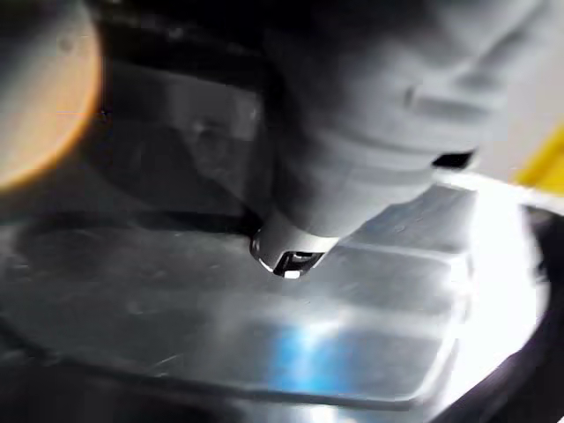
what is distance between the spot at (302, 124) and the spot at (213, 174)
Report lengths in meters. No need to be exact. Roughly 0.04 meters.
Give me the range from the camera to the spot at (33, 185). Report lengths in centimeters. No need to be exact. About 11 centimeters.
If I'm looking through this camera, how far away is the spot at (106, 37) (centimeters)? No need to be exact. 12 centimeters.
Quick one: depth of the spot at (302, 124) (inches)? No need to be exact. Depth: 4 inches.
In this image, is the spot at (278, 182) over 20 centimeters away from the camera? Nope
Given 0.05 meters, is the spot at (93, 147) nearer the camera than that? Nope
